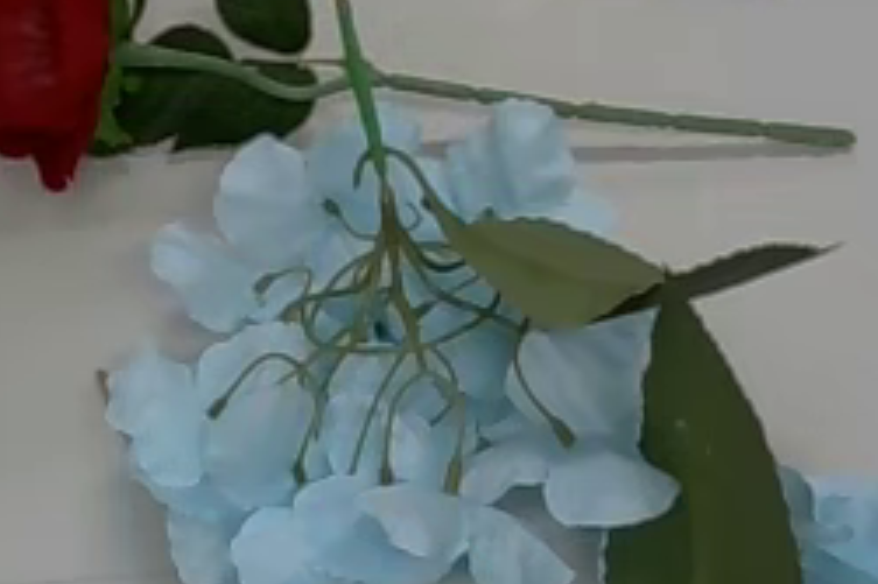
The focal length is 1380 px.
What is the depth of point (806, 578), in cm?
33.1
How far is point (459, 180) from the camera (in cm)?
44.3
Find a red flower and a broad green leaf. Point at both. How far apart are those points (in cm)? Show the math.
Red flower: at (19, 47), depth: about 42.9 cm
Broad green leaf: at (543, 271), depth: about 35.1 cm
Difference across the image: about 17.2 cm
Depth difference = 42.9 - 35.1 = 7.8 cm
Distance = sqrt(difference across the image^2 + depth difference^2) = sqrt(17.2^2 + 7.8^2) = 18.9 cm
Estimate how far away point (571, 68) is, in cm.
48.4
